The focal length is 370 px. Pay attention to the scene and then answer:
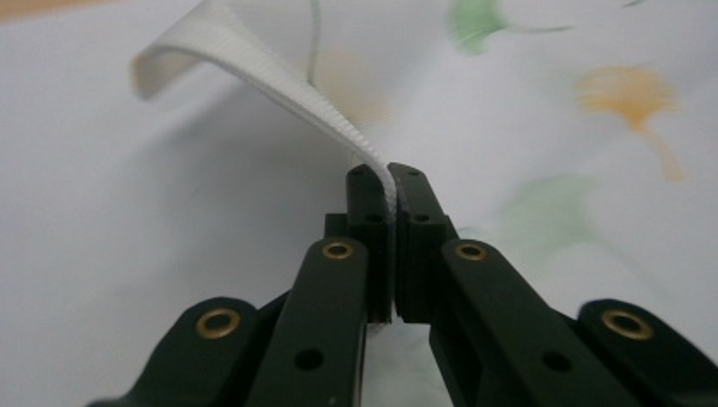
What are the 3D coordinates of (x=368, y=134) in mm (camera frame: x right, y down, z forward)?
(4, -29, 156)

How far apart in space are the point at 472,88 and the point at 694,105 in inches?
4.38

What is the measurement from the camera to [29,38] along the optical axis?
6.56 inches

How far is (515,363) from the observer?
50mm

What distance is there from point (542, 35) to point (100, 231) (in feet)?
0.75

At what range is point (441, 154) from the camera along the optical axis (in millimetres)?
154

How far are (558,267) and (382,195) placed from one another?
78 millimetres

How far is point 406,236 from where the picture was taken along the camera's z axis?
0.276 ft

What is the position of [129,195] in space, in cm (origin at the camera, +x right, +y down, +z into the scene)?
(-8.2, -0.3, 13.2)

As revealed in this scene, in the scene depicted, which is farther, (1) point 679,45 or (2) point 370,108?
(1) point 679,45

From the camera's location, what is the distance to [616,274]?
13.2 cm

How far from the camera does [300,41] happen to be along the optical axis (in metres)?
0.18

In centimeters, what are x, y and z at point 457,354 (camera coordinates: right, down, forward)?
(1.9, 3.0, 7.3)

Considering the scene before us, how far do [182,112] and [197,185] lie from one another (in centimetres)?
3.8

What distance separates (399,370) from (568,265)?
2.84 inches

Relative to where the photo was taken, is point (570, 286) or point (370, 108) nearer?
point (570, 286)

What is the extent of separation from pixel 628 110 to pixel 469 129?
8.3 centimetres

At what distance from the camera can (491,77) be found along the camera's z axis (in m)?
0.18

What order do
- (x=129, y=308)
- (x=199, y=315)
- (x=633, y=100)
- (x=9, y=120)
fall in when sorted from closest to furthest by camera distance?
(x=199, y=315) → (x=129, y=308) → (x=9, y=120) → (x=633, y=100)

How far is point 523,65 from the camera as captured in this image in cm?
18.8

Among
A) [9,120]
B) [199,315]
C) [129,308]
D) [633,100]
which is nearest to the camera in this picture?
[199,315]

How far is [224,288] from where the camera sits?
0.12 meters

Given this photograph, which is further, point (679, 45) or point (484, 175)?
point (679, 45)
